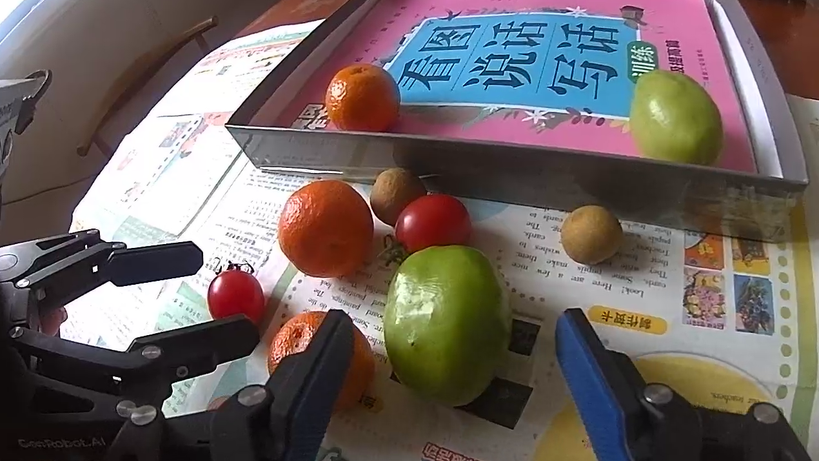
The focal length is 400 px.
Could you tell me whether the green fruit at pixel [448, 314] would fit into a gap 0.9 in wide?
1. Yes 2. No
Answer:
2. No
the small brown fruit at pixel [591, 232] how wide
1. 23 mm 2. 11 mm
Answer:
1. 23 mm
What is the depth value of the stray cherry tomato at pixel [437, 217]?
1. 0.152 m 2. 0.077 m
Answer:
1. 0.152 m
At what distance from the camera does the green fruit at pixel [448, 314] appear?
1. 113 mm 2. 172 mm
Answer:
1. 113 mm
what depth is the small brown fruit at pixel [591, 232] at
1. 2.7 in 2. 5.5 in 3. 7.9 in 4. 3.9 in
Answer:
2. 5.5 in
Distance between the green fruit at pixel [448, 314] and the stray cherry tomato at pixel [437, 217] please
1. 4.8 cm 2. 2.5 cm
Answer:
1. 4.8 cm
